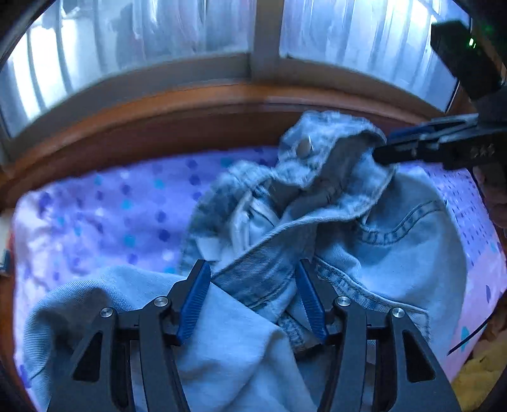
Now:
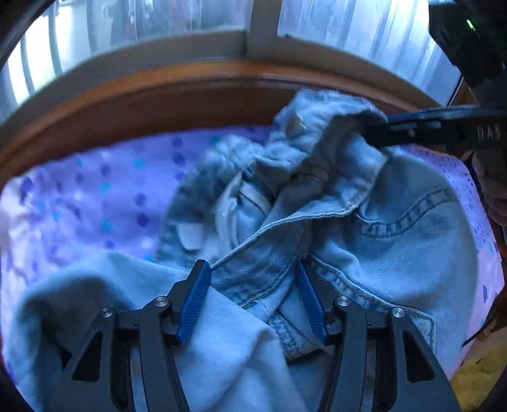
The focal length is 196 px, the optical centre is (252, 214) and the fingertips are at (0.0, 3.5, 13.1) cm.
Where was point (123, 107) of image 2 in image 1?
[139, 131]
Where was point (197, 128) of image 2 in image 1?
[209, 150]
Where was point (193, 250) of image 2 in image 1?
[211, 261]
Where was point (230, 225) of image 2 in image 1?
[243, 235]
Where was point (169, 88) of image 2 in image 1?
[179, 113]
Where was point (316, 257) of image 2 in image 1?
[322, 260]
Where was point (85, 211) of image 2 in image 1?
[107, 226]
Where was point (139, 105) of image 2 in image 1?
[155, 129]
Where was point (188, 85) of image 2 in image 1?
[198, 110]
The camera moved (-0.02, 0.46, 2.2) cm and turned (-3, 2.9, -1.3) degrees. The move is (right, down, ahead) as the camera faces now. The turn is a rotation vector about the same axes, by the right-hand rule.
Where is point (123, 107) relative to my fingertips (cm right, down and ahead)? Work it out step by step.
Same point in image 1: (139, 131)
Lens distortion: too large to triangulate
Depth ≈ 15.3 cm
Right of the camera ≈ -13.9 cm
Down from the camera ≈ -11.4 cm
Offset = (right, down, depth) − fingertips = (-13.9, -11.4, 15.3) − (0.0, 3.5, 13.1) = (-13.9, -14.9, 2.2) cm
Between the fingers? no
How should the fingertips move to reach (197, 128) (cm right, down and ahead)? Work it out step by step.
Same point in image 1: (209, 150)
Lens distortion: too large to triangulate
Depth ≈ 19.9 cm
Right of the camera ≈ -6.2 cm
Down from the camera ≈ -9.6 cm
Offset = (right, down, depth) − fingertips = (-6.2, -9.6, 19.9) − (0.0, 3.5, 13.1) = (-6.2, -13.1, 6.8) cm
Between the fingers? no
